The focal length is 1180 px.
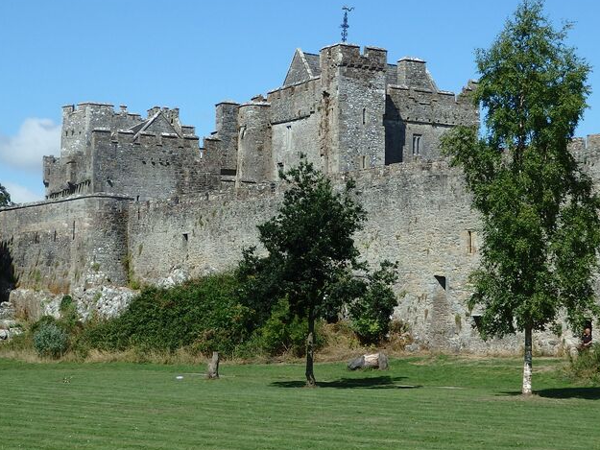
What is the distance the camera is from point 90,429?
56.0 feet

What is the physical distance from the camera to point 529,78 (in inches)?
947

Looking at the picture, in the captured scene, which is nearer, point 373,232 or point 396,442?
point 396,442

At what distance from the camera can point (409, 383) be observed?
2859 cm

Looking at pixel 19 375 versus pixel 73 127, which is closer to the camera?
pixel 19 375

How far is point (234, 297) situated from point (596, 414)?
20.5 m

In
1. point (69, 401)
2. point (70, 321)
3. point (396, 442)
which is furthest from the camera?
point (70, 321)

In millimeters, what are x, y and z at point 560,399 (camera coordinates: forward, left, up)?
(22852, -5051, -3392)

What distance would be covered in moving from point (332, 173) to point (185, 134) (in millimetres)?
12659

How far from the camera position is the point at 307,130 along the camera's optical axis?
48.4m

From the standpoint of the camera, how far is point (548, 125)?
24001 millimetres

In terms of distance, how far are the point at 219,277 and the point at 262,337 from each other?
22.9 feet

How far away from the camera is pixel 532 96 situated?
23.8m

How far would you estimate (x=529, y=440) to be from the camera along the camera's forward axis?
1602 centimetres

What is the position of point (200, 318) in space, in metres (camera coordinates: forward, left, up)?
(39.80, 3.37, -3.14)

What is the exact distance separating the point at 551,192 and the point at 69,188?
32.5m

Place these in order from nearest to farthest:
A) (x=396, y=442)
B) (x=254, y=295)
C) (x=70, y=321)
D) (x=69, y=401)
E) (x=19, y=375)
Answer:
1. (x=396, y=442)
2. (x=69, y=401)
3. (x=254, y=295)
4. (x=19, y=375)
5. (x=70, y=321)

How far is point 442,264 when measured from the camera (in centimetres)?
3520

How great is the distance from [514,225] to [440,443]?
8.68 meters

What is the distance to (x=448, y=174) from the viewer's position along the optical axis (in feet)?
115

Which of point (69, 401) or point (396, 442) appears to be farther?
point (69, 401)

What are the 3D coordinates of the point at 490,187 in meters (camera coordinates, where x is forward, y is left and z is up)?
(24.06, -3.88, 0.76)

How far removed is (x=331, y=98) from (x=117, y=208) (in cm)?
1037
